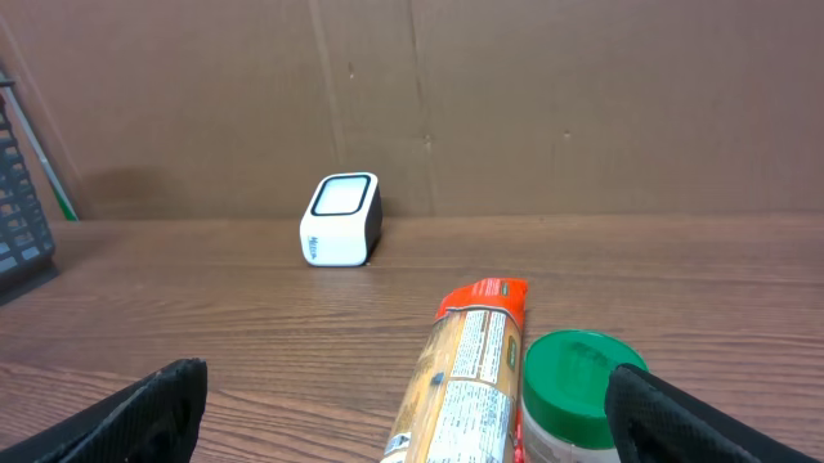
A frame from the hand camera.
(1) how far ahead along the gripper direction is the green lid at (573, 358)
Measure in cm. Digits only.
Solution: 11.4
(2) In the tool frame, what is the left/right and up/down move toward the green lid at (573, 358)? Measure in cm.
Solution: right by 9.3, down by 9.4
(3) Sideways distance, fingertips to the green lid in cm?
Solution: right by 9.3
